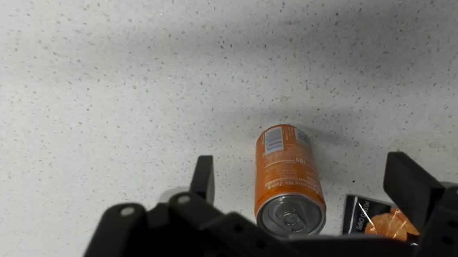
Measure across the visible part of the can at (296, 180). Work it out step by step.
True size ≈ 5.2 cm
Edge pixels: (255, 180), (319, 180)
Size in the image = 319 - 255 = 64 px
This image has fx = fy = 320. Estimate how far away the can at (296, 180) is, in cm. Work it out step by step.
Distance from the camera = focal length × true size / size in the image = 320 × 5.2 / 64 = 26.0 cm
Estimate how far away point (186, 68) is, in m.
0.294
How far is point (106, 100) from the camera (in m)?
0.314
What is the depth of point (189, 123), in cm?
32.5
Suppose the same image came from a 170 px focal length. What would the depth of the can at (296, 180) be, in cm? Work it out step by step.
Distance from the camera = focal length × true size / size in the image = 170 × 5.2 / 64 = 13.8 cm
